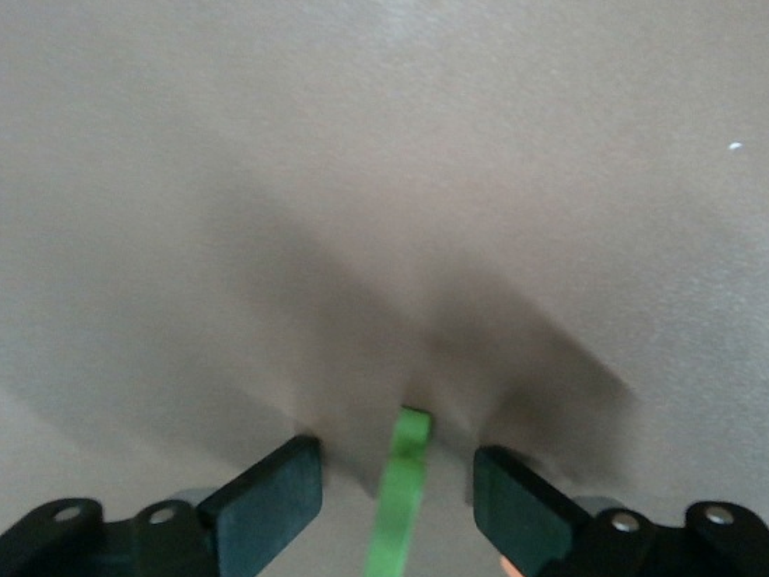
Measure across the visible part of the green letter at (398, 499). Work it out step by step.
Actual span ~ 1.0 cm
Opposite edges: (378, 495), (419, 505)
Span in pixels = sqrt((419 - 378)**2 + (505 - 495)**2) = 42 px
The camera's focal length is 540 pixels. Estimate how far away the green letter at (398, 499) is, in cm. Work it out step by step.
Distance = focal length * actual span / span in pixels = 540 * 1.0 / 42 = 12.9 cm
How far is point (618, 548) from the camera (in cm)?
10.2
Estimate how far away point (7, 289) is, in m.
0.143
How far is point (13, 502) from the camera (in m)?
0.159
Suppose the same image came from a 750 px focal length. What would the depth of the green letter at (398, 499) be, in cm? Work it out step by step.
Distance = focal length * actual span / span in pixels = 750 * 1.0 / 42 = 17.9 cm
